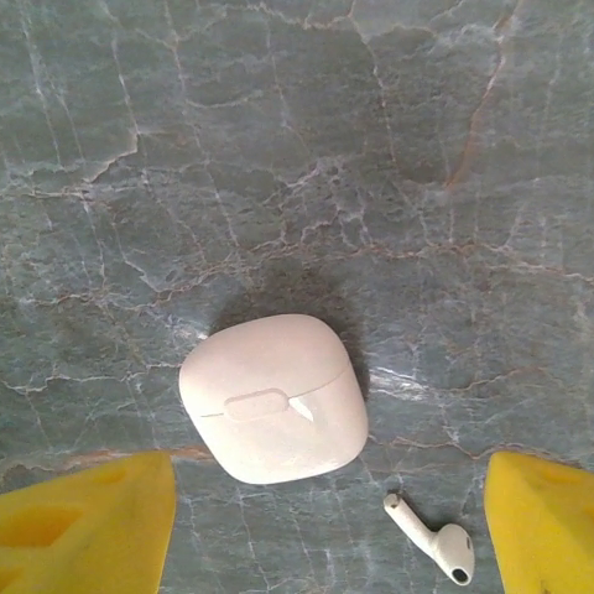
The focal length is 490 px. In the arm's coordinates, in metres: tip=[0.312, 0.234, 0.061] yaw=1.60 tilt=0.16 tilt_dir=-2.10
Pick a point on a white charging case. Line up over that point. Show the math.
White charging case: at (275, 397)
Going straight down, the gripper lands at: (345, 397)
Gap right in the image ≈ -0.016 m
Gap up in the image ≈ 0.000 m
Image right, in the arm's axes = (cos(yaw), sin(yaw)) = (cos(1.60), sin(1.60)) = (-0.029, 1.000)
Image up, in the arm's axes = (-sin(yaw), cos(yaw)) = (-1.000, -0.029)
Move = gap right × image right + gap up × image up = -0.016 × (-0.029, 1.000) + 0.000 × (-1.000, -0.029) = (0.000, -0.016) m
Target = tip + move = (0.312, 0.234) + (0.000, -0.016) = (0.312, 0.218) m
Distance to move = √(0.000² + (-0.016)²) = 0.016 m
Already lined up (within 0.02 m)? 0.016 < 0.02, so yes
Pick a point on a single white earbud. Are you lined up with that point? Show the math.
Single white earbud: at (432, 537)
Going straight down, the gripper lands at: (345, 397)
Gap right in the image ≈ 0.026 m
Gap up in the image ≈ -0.061 m
Image right, in the arm's axes = (cos(yaw), sin(yaw)) = (cos(1.60), sin(1.60)) = (-0.029, 1.000)
Image up, in the arm's axes = (-sin(yaw), cos(yaw)) = (-1.000, -0.029)
Move = gap right × image right + gap up × image up = 0.026 × (-0.029, 1.000) + (-0.061) × (-1.000, -0.029) = (0.060, 0.028) m
Target = tip + move = (0.312, 0.234) + (0.060, 0.028) = (0.372, 0.262) m
Distance to move = √(0.060² + 0.028²) = 0.066 m
Lined up (within 0.02 m)? 0.066 ≥ 0.02, so no
